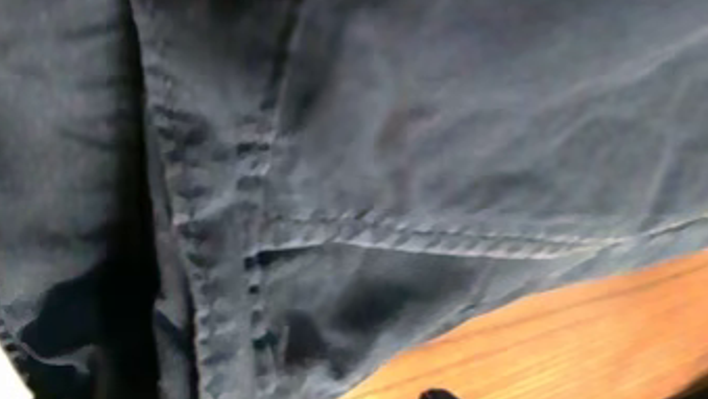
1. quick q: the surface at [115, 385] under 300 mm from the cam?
yep
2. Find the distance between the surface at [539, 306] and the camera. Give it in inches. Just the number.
9.2
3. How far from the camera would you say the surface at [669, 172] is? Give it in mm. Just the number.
186
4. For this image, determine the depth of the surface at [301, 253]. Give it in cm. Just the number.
13.9
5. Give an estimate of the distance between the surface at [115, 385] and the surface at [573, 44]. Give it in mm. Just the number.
109
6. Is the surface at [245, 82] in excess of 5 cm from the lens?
yep
